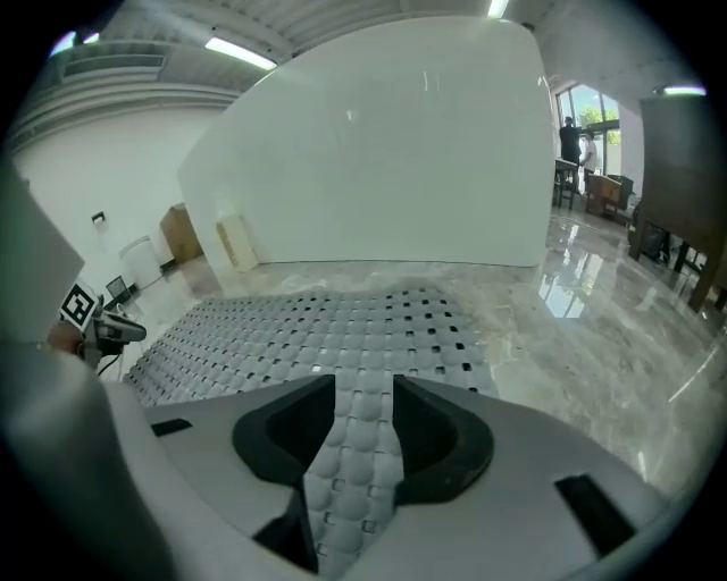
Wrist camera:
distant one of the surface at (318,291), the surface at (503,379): the surface at (318,291)
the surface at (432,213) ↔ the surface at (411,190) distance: 0.063 m
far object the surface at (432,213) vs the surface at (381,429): the surface at (432,213)
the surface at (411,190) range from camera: 0.308 m
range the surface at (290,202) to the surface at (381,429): 0.501 m
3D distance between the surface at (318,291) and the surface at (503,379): 0.320 m
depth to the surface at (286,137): 0.307 m
